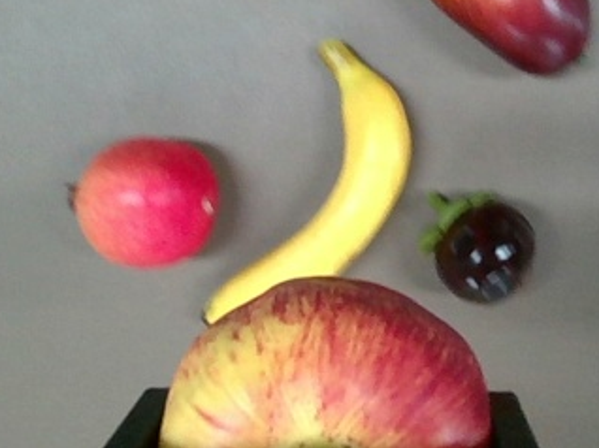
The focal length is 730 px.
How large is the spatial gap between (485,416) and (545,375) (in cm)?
35.0

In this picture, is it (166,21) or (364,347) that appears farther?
(166,21)

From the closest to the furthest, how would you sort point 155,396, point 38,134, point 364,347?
point 364,347, point 155,396, point 38,134

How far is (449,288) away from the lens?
1.375 feet

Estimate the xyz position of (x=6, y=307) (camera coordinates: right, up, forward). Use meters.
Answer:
(-0.191, -0.054, 0.507)

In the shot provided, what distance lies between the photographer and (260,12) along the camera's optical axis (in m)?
0.442

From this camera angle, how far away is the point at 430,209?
45.1 centimetres

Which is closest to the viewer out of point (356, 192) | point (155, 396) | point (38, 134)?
point (155, 396)

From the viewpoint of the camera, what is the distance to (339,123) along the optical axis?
0.449 metres

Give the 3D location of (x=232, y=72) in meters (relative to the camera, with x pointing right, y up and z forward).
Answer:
(-0.041, 0.094, 0.452)

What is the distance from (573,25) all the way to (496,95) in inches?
2.73

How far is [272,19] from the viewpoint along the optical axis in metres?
0.442

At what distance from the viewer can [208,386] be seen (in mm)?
137

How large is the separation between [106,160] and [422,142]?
18.5 centimetres

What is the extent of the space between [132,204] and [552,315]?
263mm

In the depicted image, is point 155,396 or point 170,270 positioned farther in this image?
point 170,270

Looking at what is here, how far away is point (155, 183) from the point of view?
0.410m

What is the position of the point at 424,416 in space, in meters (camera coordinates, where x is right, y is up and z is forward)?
(0.023, -0.034, 0.132)

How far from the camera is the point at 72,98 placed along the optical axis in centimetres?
47.1

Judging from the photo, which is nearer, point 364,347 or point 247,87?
point 364,347

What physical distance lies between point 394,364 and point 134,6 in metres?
0.376

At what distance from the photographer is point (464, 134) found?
438mm

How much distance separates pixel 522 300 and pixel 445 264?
0.077 metres
